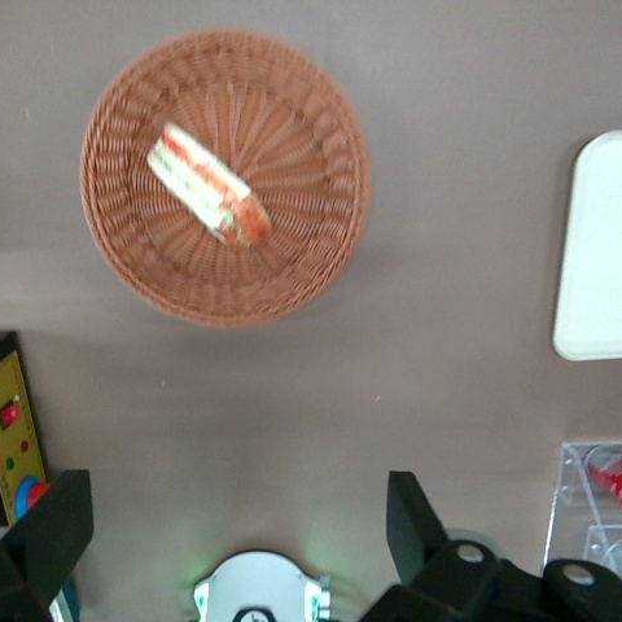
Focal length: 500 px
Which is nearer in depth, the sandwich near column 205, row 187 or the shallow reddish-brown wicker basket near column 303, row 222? sandwich
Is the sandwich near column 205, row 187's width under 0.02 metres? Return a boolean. False
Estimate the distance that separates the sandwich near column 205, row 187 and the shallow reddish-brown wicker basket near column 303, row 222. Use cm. 13.8
